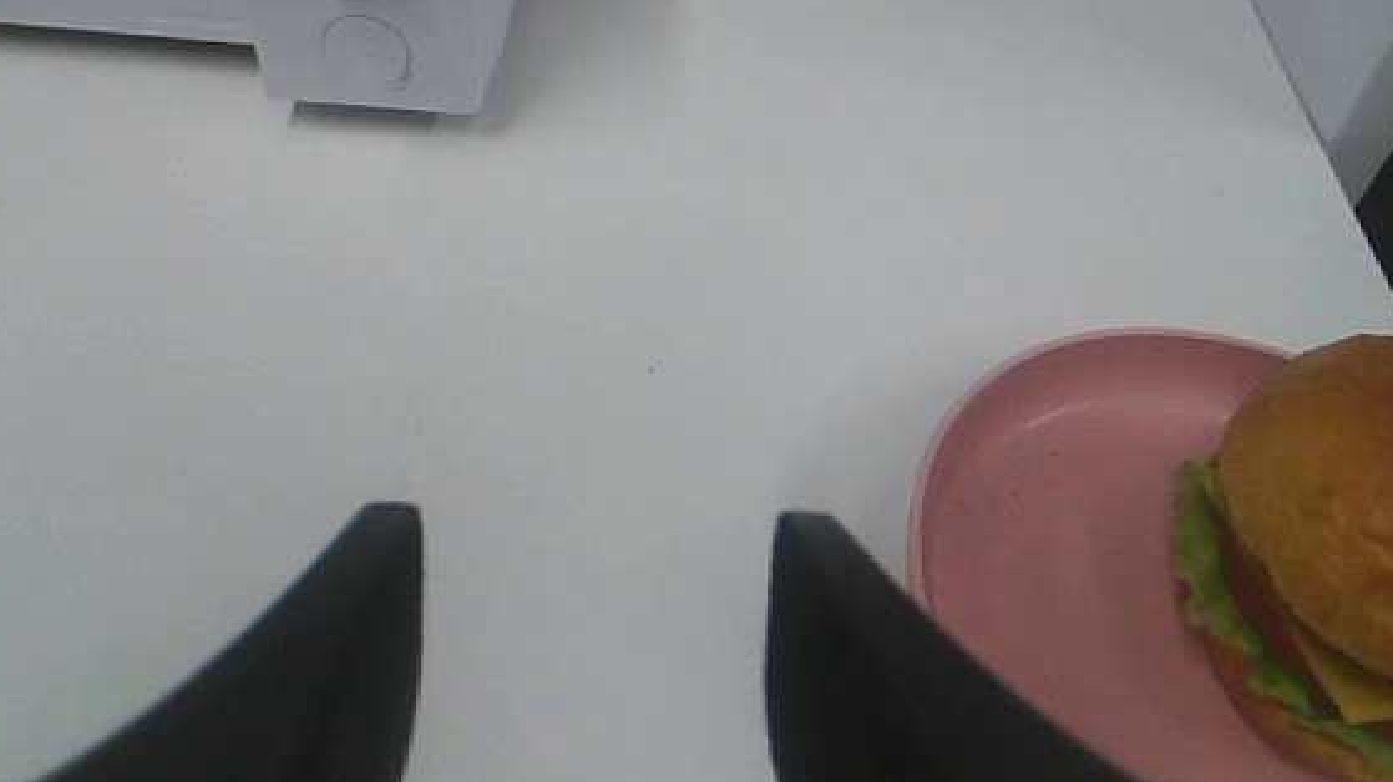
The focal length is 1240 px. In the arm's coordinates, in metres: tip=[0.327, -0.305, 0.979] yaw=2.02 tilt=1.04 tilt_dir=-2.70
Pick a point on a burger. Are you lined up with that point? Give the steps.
Burger: at (1316, 554)
Going straight down, the gripper lands: below the picture
Offset right in the picture ≈ 0.172 m
Offset up in the picture ≈ 0.091 m
Picture right, in the arm's axes = (cos(yaw), sin(yaw)) = (cos(2.02), sin(2.02)) = (-0.434, 0.901)
Picture up, in the arm's axes = (-sin(yaw), cos(yaw)) = (-0.901, -0.434)
Move = offset right · picture right + offset up · picture up = 0.172 · (-0.434, 0.901) + 0.091 · (-0.901, -0.434) = (-0.157, 0.115) m
Target = tip + move = (0.327, -0.305) + (-0.157, 0.115) = (0.170, -0.190) m
Distance to move = √((-0.157)² + 0.115²) = 0.195 m
Lined up (within 0.02 m)? 0.195 ≥ 0.02, so no
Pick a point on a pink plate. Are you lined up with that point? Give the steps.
Pink plate: at (1055, 516)
Going straight down, the gripper lands: below the picture
Offset right in the picture ≈ 0.147 m
Offset up in the picture ≈ 0.141 m
Picture right, in the arm's axes = (cos(yaw), sin(yaw)) = (cos(2.02), sin(2.02)) = (-0.434, 0.901)
Picture up, in the arm's axes = (-sin(yaw), cos(yaw)) = (-0.901, -0.434)
Move = offset right · picture right + offset up · picture up = 0.147 · (-0.434, 0.901) + 0.141 · (-0.901, -0.434) = (-0.191, 0.071) m
Target = tip + move = (0.327, -0.305) + (-0.191, 0.071) = (0.136, -0.234) m
Distance to move = √((-0.191)² + 0.071²) = 0.204 m
Lined up (within 0.02 m)? 0.204 ≥ 0.02, so no
